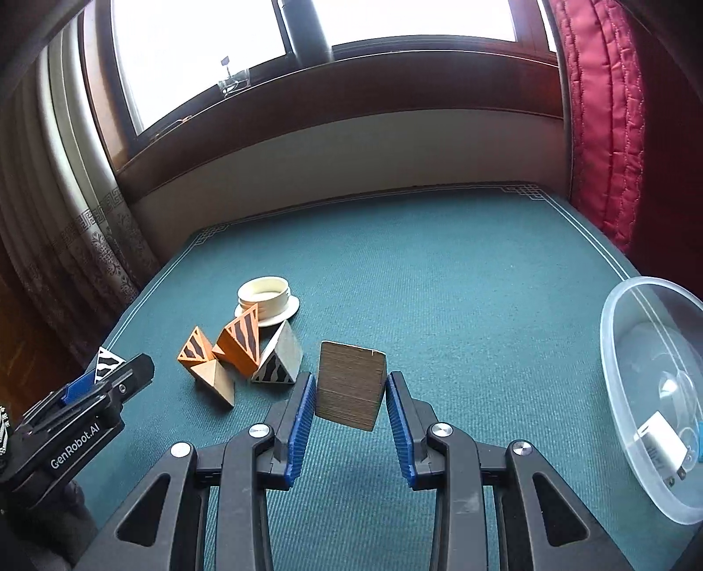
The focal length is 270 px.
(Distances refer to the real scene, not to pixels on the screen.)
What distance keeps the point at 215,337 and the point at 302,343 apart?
10.7 cm

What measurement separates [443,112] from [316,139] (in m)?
0.23

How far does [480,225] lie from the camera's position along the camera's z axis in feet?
1.03

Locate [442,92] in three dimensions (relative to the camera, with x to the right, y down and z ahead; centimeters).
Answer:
(14.8, -36.0, 32.3)

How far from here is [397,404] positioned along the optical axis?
9.5cm

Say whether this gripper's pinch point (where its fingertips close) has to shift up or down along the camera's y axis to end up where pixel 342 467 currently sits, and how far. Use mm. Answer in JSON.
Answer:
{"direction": "down", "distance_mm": 59}

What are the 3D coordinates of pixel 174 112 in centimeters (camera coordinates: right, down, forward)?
(-44.0, -48.5, 42.2)

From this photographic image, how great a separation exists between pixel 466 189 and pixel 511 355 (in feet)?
1.15

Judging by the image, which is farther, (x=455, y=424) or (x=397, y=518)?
(x=455, y=424)

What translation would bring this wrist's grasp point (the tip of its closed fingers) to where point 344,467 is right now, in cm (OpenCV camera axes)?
(-0.6, 5.9, 1.4)

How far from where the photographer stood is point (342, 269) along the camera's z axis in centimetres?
30.0

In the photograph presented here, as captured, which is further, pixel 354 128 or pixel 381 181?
pixel 381 181

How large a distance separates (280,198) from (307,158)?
0.346ft

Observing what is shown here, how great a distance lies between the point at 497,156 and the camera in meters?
0.39

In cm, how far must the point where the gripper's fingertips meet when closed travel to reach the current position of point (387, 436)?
5.3

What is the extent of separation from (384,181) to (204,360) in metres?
0.43

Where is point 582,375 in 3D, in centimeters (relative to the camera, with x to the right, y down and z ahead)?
(16.8, 4.8, 14.1)

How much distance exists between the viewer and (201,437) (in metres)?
0.17

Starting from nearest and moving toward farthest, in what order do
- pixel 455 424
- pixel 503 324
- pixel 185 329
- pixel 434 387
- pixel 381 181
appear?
1. pixel 455 424
2. pixel 434 387
3. pixel 503 324
4. pixel 185 329
5. pixel 381 181

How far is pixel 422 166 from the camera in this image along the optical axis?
0.43m

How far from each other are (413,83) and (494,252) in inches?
12.46

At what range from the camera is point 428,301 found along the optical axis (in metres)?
0.23

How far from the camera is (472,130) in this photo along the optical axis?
0.36 meters

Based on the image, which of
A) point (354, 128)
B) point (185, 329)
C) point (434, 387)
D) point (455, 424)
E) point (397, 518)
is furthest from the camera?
point (354, 128)

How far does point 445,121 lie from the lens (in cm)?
36.3

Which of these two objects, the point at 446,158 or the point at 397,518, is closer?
the point at 397,518

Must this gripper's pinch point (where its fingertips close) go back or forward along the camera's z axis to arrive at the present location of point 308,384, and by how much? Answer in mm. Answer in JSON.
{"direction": "back", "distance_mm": 20}
